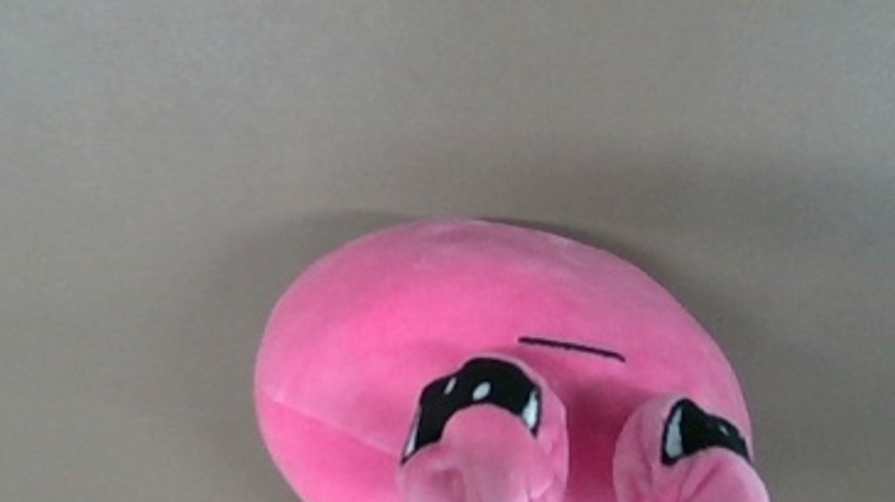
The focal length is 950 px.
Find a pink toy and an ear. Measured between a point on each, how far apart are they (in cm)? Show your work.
Pink toy: pixel (494, 402), depth ≈ 25.8 cm
Ear: pixel (690, 488), depth ≈ 25.5 cm
Offset across the image ≈ 5.7 cm
Depth offset = 25.8 - 25.5 = 0.3 cm
Distance = √(offset across the image² + depth offset²) = √(5.7² + 0.3²) = 5.7 cm
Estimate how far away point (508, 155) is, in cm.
41.6
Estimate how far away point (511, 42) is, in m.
0.407
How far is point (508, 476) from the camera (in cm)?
24.2
